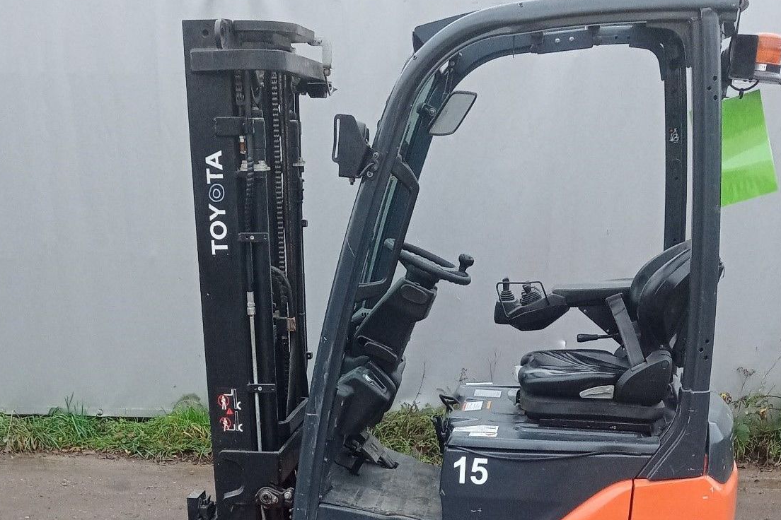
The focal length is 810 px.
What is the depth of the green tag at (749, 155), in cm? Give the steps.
Edges: (749, 91), (749, 200)
Physical span: about 36.6 cm
Span in pixels = 200 - 91 = 109 px
Distance = focal length * physical span / span in pixels = 810 * 36.6 / 109 = 272.0 cm
